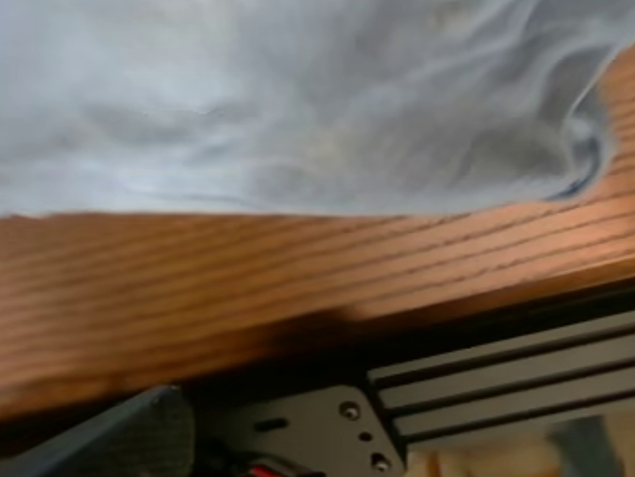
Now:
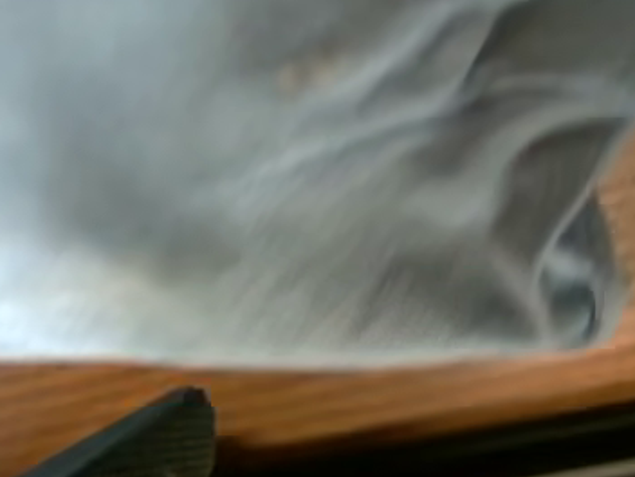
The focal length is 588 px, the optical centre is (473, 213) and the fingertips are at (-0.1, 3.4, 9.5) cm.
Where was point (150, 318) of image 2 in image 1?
[333, 174]
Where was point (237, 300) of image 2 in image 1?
[387, 159]
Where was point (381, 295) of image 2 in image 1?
[472, 154]
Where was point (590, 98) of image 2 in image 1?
[592, 34]
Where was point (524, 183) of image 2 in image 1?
[556, 83]
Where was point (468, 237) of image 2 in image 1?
[524, 117]
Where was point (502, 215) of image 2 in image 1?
[544, 103]
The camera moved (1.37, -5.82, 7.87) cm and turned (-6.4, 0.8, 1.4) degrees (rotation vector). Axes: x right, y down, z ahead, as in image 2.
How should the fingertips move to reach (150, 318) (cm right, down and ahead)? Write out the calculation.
Same point in image 1: (333, 174)
Lens distortion: small
Corrected for the turn = (333, 174) rotated by (6.4, -0.8, -1.4) degrees = (321, 111)
Parallax in y = 111 - 318 = -207 px
Pixels from centre = 111 - 213 = -102 px
Depth = (focal length * move down - pixels from centre * move ahead) / parallax = (588 * (-5.82) - (-102) * 7.87) / (-207) = (-3422.16 - (-802.74)) / (-207) = -2619.42 / (-207) = 12.7 cm
Right of the camera = (x - centre x) * depth / focal length = (150 - 473) * 12.7 / 588 = -7.0 cm
Down from the camera = (y - centre y) * depth / focal length = (318 - 213) * 12.7 / 588 = 2.3 cm
Offset = (right, down, depth) - fingertips = (-7.0, 2.3, 12.7) - (-0.1, 3.4, 9.5) = (-6.9, -1.1, 3.2) cm
Between the fingers? no
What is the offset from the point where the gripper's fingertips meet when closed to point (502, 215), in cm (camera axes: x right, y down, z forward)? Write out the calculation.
Same point in image 1: (544, 103)
Lens distortion: small
Corrected for the turn = (544, 103) rotated by (6.4, -0.8, -1.4) degrees = (534, 32)
Parallax in y = 32 - 215 = -183 px
Pixels from centre = 32 - 213 = -181 px
Depth = (focal length * move down - pixels from centre * move ahead) / parallax = (588 * (-5.82) - (-181) * 7.87) / (-183) = (-3422.16 - (-1424.47)) / (-183) = -1997.69 / (-183) = 10.9 cm
Right of the camera = (x - centre x) * depth / focal length = (502 - 473) * 10.9 / 588 = 0.5 cm
Down from the camera = (y - centre y) * depth / focal length = (215 - 213) * 10.9 / 588 = 0.0 cm
Offset = (right, down, depth) - fingertips = (0.5, 0.0, 10.9) - (-0.1, 3.4, 9.5) = (0.6, -3.4, 1.4) cm
Between the fingers? no
